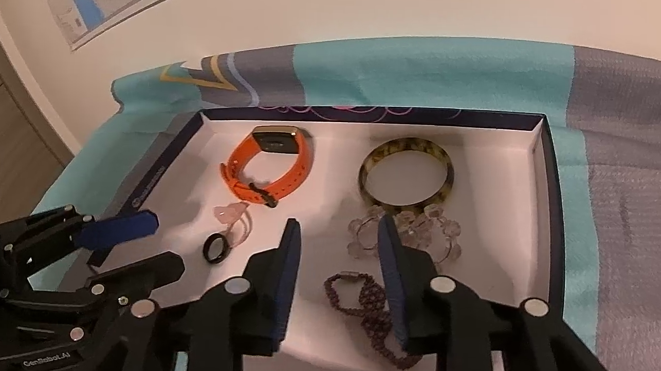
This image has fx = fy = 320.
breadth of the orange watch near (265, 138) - 6.6 cm
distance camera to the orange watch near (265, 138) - 24.3 cm
